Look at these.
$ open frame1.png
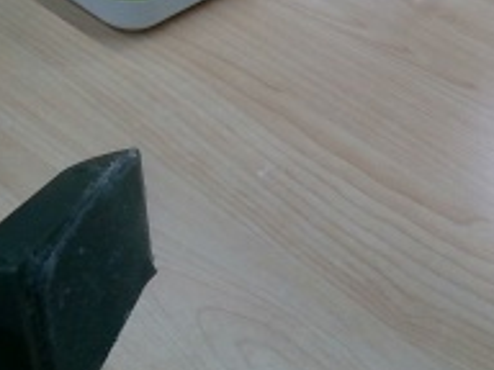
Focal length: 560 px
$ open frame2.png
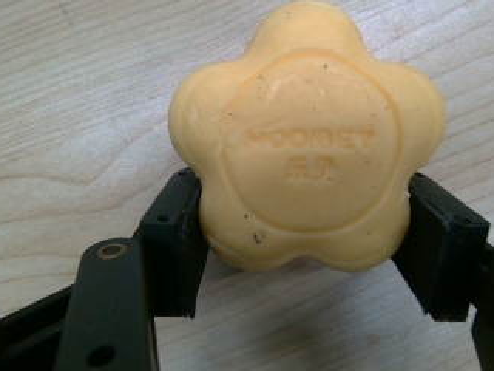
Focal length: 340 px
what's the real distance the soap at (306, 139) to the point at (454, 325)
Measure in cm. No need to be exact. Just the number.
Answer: 9
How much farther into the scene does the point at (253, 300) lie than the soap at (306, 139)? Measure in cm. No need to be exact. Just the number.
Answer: 5
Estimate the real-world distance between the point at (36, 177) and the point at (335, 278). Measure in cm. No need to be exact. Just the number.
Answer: 10
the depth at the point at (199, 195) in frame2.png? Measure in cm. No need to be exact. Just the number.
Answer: 8
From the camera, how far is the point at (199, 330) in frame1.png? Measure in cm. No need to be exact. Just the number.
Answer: 23
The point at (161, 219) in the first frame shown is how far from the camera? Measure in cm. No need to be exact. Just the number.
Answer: 26
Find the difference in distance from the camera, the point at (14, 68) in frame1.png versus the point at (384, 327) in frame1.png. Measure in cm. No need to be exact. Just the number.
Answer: 9
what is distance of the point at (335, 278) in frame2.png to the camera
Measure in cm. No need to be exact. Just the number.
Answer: 11
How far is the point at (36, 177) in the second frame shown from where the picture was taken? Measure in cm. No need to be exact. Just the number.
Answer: 11
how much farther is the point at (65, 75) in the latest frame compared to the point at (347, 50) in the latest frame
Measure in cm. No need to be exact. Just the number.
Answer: 4
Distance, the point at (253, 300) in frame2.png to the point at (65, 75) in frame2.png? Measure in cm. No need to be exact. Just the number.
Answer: 10
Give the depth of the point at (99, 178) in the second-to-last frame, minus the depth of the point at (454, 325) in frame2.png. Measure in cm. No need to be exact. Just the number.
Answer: -2
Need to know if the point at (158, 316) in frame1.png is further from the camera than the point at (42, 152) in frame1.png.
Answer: No.
